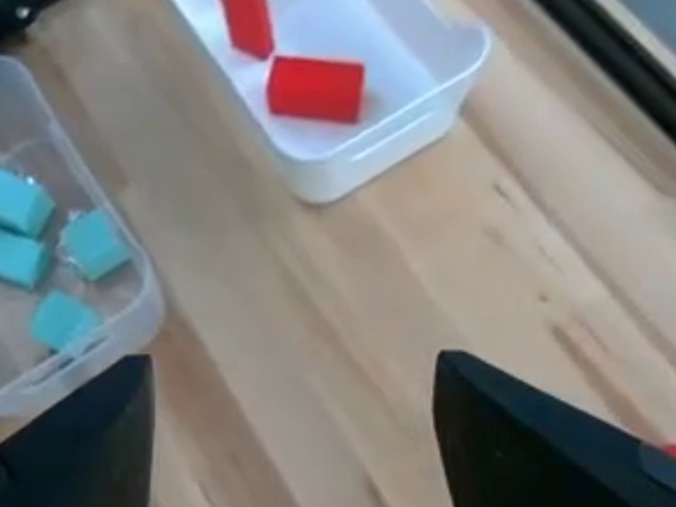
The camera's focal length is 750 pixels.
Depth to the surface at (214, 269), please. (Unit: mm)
480 mm.
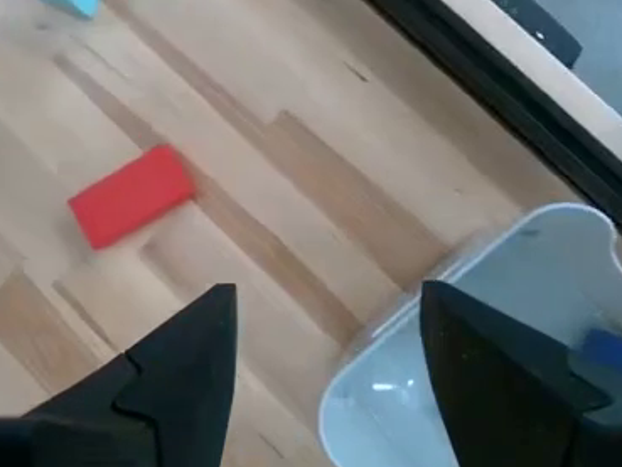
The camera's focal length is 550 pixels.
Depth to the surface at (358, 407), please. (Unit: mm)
298 mm.
